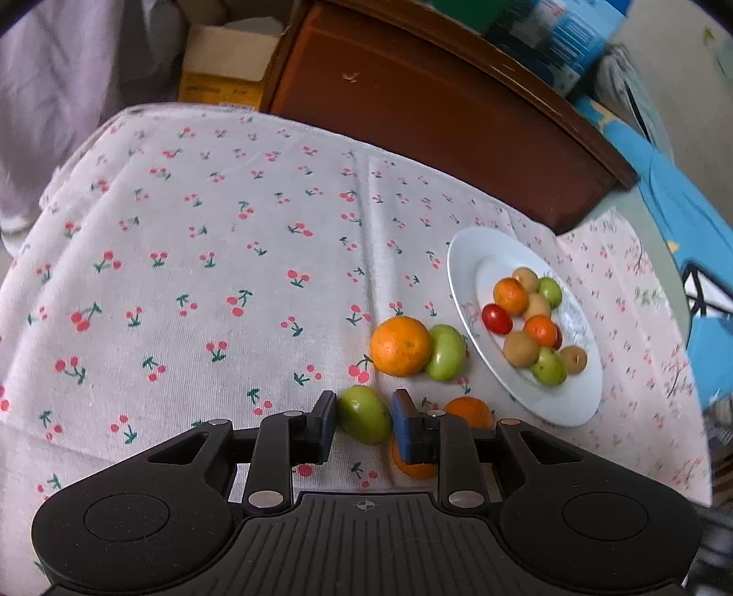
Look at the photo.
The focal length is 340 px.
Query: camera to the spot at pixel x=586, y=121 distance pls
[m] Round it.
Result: 0.28 metres
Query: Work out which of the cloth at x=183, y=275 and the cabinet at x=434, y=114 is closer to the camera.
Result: the cloth
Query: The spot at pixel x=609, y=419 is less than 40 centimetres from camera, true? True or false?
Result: true
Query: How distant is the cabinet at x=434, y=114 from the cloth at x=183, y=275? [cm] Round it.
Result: 29 centimetres
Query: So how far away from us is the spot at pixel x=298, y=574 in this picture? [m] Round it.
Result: 0.04 metres
